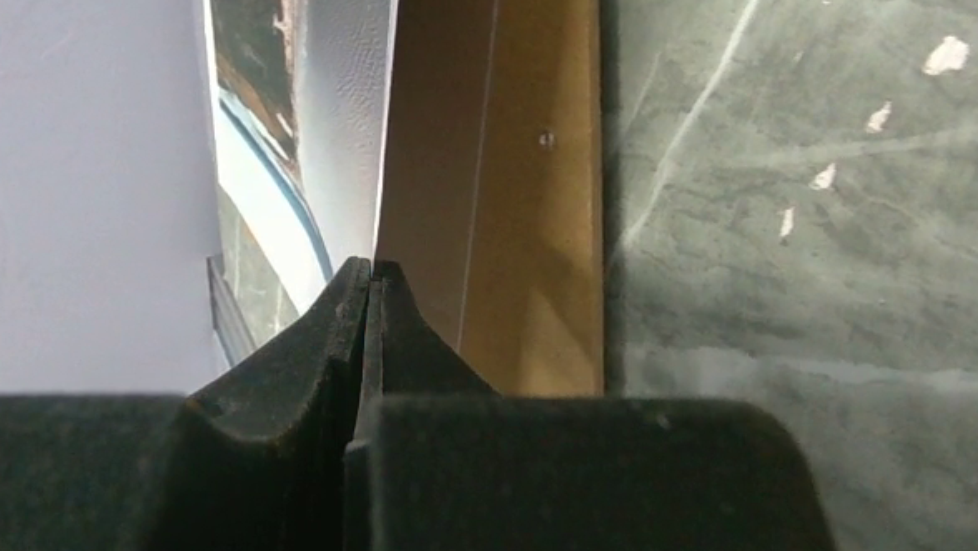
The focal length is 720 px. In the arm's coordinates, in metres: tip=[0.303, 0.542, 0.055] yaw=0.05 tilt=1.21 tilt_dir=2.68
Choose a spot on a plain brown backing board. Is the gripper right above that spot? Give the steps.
Plain brown backing board: at (493, 157)
Spot straight below the gripper: (494, 247)
Gap right in the image ~ -0.002 m
Gap up in the image ~ 0.020 m
Image right, in the arm's axes = (cos(yaw), sin(yaw)) = (cos(0.05), sin(0.05)) = (0.999, 0.050)
Image up, in the arm's axes = (-sin(yaw), cos(yaw)) = (-0.050, 0.999)
Move = gap right * image right + gap up * image up = -0.002 * (0.999, 0.050) + 0.020 * (-0.050, 0.999) = (-0.003, 0.020) m
Target = tip + move = (0.303, 0.542) + (-0.003, 0.020) = (0.300, 0.562) m
Distance to move = sqrt((-0.003)**2 + 0.020**2) = 0.02022 m
Lined up (within 0.02 m)? 0.02022 >= 0.02, so no
